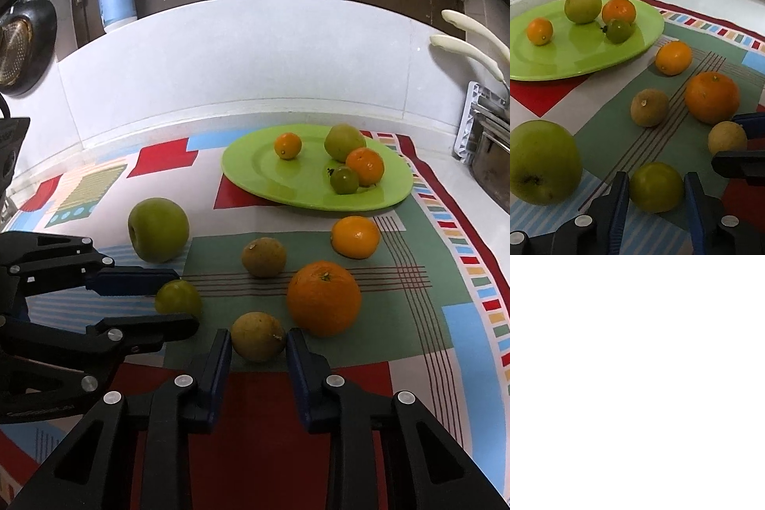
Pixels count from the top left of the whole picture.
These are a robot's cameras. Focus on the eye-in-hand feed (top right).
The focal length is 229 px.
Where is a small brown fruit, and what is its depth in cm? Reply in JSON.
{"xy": [726, 137], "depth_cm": 13.1}
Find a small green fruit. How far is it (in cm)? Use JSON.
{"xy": [656, 192], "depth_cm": 10.9}
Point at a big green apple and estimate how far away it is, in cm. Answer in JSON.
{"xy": [540, 161], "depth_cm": 10.0}
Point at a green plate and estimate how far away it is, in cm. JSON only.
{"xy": [540, 61], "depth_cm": 21.3}
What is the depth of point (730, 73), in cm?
22.4
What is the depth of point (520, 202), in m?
0.122
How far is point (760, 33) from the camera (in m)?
0.306
